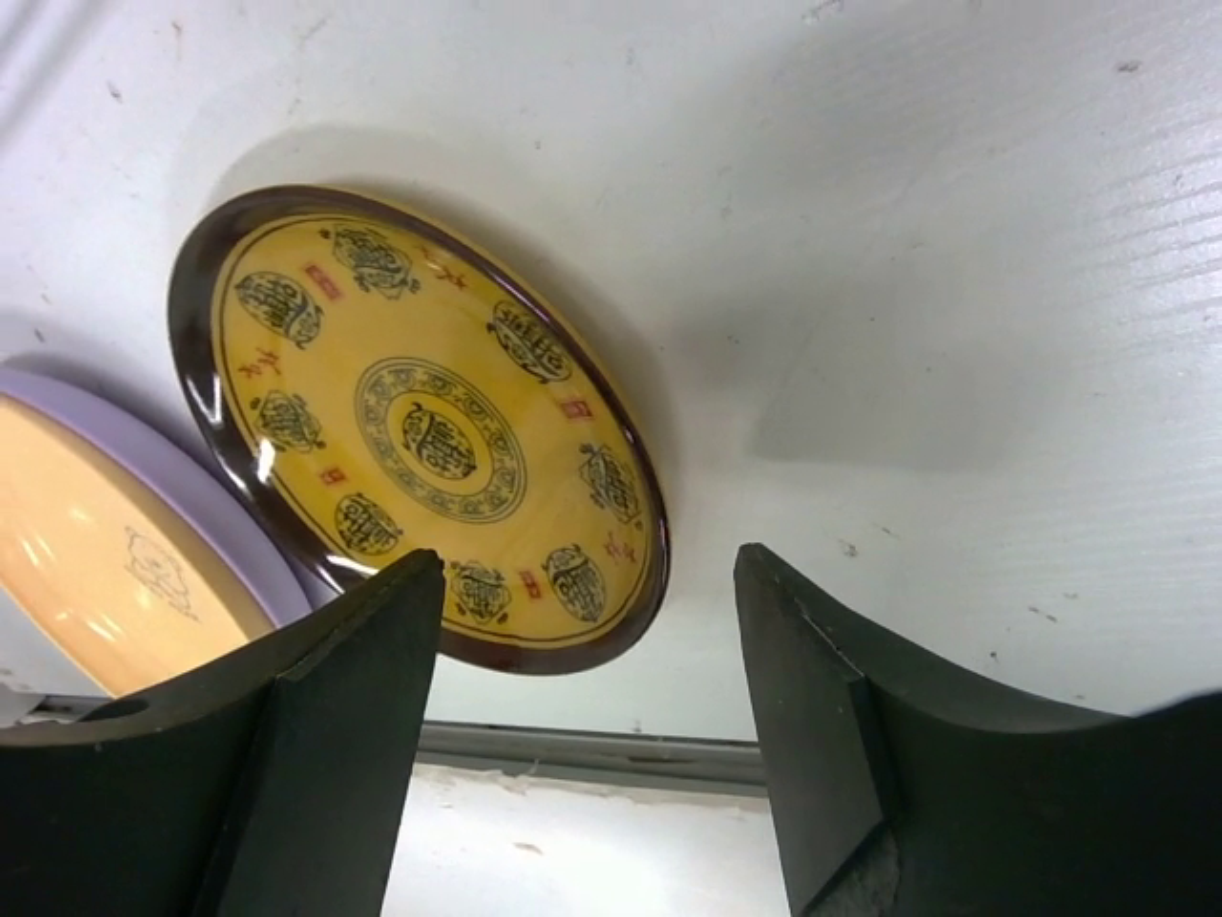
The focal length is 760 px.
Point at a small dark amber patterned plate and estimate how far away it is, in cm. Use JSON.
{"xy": [392, 400], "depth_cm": 20.1}
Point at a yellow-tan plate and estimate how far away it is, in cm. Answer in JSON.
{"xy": [117, 577], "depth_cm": 33.0}
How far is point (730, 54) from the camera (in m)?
0.120
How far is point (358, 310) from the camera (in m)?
0.186
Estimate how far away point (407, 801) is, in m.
0.386
